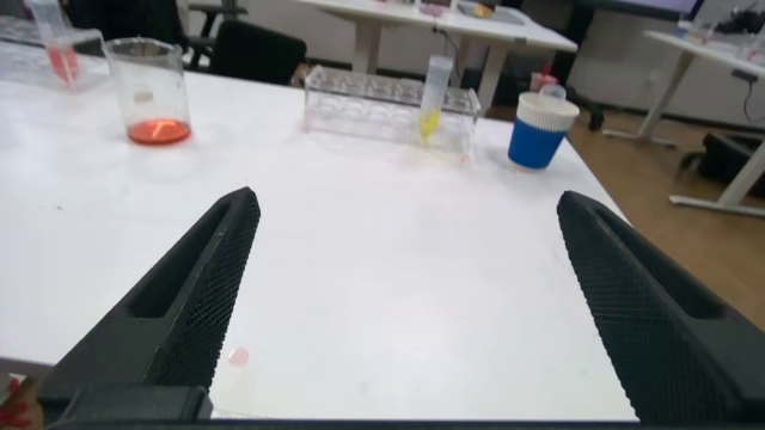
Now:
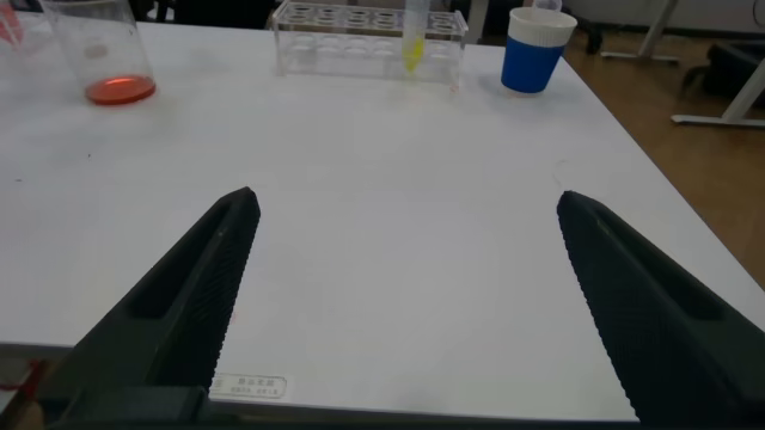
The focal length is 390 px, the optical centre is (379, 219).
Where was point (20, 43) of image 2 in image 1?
[74, 82]
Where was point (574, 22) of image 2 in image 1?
[576, 110]
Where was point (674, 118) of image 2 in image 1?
[671, 199]
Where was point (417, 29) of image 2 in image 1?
[435, 103]
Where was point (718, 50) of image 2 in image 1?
[713, 139]
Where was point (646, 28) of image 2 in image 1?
[645, 111]
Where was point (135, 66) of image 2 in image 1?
[176, 112]
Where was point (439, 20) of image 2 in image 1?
[454, 97]
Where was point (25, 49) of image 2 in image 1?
[77, 87]
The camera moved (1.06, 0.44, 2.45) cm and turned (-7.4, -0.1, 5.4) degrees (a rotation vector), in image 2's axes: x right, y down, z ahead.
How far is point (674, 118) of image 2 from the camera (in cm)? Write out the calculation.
Same point in image 1: (671, 199)
Lens distortion: small
Without the rotation = (671, 199) rotated by (7.4, 0.1, -5.4) degrees = (672, 120)
Shift in x = 672 − 674 = -2 px, too small to triangulate
Depth ≈ 200.1 cm
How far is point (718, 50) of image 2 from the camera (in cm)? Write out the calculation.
Same point in image 1: (713, 139)
Lens distortion: small
Without the rotation = (713, 139) rotated by (7.4, 0.1, -5.4) degrees = (716, 52)
Shift in x = 716 − 718 = -2 px, too small to triangulate
Depth ≈ 220.5 cm
